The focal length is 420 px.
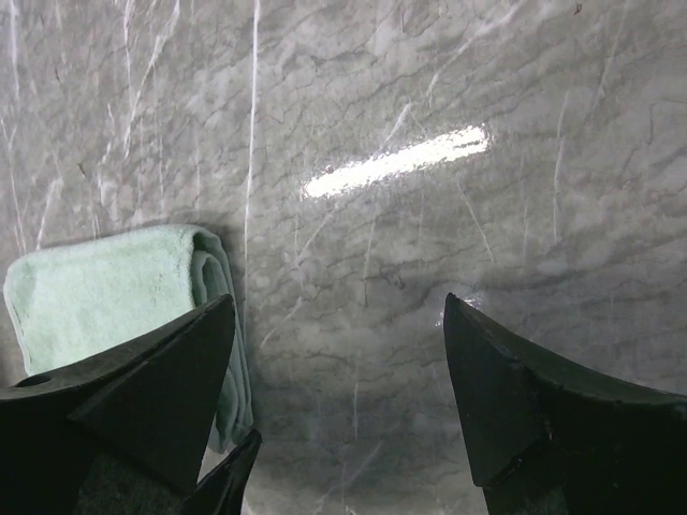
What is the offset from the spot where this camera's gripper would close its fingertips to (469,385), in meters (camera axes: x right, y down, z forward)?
(0.038, 0.018, -0.033)

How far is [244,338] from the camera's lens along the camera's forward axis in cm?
24.3

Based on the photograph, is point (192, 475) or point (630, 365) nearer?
point (192, 475)

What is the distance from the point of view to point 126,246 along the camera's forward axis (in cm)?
26.0

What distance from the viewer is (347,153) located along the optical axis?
7.26 inches

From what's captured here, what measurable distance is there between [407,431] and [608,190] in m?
0.132

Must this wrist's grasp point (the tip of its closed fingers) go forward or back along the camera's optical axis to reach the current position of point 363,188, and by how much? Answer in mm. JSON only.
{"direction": "forward", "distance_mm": 34}

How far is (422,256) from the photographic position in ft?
0.573

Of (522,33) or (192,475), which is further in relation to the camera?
(522,33)

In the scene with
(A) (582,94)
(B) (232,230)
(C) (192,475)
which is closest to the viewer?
(C) (192,475)

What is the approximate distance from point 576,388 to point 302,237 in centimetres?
15.3

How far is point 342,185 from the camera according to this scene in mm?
189

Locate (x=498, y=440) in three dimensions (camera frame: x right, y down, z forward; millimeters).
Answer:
(32, 41, 93)

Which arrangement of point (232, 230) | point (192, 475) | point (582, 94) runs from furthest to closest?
point (232, 230), point (582, 94), point (192, 475)

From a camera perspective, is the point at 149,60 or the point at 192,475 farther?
the point at 149,60

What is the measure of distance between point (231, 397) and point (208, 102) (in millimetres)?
164

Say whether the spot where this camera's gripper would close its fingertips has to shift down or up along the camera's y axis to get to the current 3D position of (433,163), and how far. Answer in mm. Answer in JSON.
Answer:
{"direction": "up", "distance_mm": 54}

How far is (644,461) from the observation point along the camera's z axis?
5.1 cm

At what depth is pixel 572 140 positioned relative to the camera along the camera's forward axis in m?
0.138

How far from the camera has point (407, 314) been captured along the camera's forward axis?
18.3cm

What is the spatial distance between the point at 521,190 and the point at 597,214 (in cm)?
2.6

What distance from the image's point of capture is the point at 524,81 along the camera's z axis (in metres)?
0.143

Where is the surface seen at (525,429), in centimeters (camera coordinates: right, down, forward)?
(3.2, 3.3, 7.8)

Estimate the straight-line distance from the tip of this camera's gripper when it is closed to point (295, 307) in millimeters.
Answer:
73

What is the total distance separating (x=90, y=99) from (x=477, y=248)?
275mm

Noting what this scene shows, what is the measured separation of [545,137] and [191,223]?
0.637 feet

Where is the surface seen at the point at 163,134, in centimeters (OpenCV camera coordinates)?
(-11.2, -7.2, 24.8)
